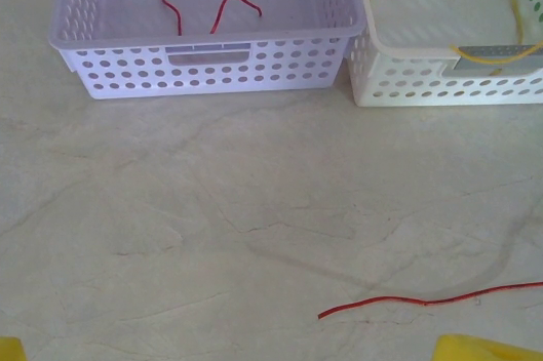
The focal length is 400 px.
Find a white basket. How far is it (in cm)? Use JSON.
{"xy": [113, 30], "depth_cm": 42.7}
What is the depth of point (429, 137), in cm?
36.9
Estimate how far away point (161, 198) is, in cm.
35.0
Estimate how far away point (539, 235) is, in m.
0.330
